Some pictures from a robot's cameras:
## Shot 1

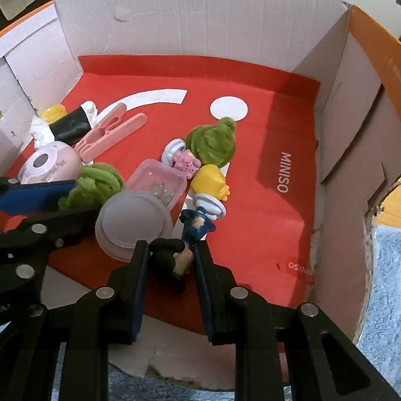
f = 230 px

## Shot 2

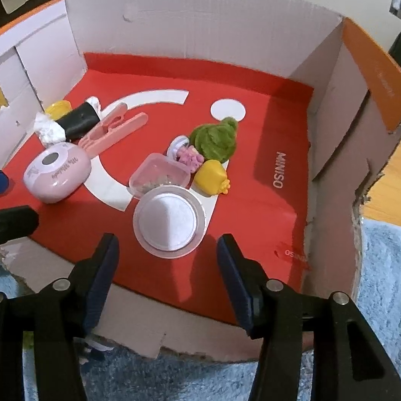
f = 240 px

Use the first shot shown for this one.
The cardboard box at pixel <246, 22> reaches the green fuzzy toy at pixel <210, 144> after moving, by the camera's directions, 3.6 cm to the left, 10.4 cm down and 0.6 cm back.
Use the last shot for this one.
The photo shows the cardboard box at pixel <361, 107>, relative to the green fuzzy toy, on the right.
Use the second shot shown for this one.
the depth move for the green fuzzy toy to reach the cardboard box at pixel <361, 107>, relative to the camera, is closer
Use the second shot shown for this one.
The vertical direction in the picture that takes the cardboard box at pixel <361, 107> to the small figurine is down.
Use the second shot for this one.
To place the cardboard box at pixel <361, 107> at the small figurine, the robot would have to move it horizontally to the left in the image.
